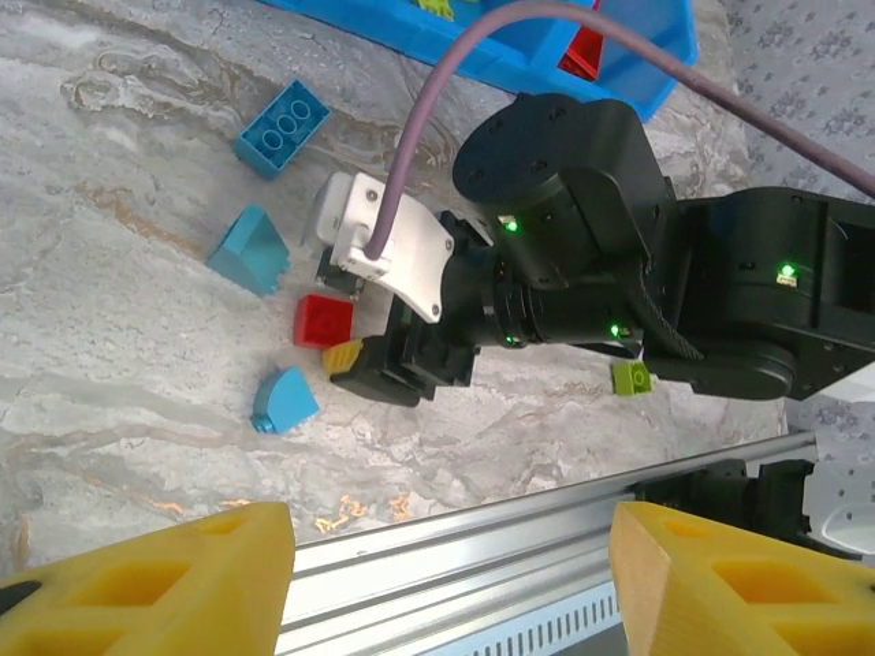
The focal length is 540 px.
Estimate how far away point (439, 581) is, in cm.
39.3
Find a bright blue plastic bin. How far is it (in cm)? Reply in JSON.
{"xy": [517, 60], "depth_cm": 43.5}
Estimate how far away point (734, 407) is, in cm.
65.4
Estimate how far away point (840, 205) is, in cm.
20.8
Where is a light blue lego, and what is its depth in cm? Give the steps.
Location: (283, 403)
Edges: (252, 417), (309, 388)
Size in the image = √((309 − 252)² + (417 − 388)²) = 64 px
True size ≈ 4.0 cm
Distance = focal length × true size / size in the image = 540 × 4.0 / 64 = 33.8 cm
